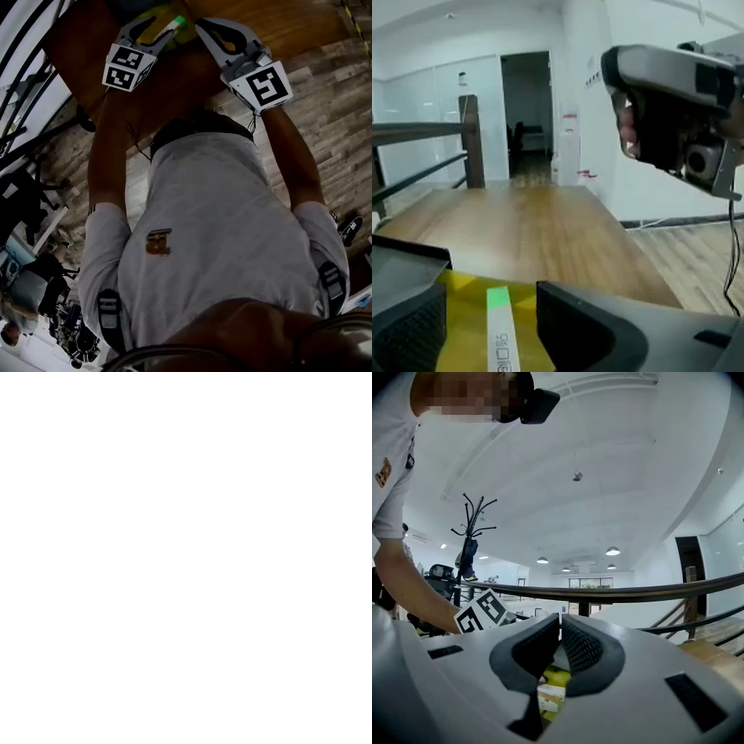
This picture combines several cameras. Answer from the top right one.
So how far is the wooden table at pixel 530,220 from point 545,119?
About 5.69 metres
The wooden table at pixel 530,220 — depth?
About 0.48 metres
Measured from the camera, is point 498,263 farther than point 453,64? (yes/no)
No
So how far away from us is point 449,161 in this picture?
About 1.10 metres
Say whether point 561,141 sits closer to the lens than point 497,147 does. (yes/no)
Yes
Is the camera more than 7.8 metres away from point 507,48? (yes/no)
No
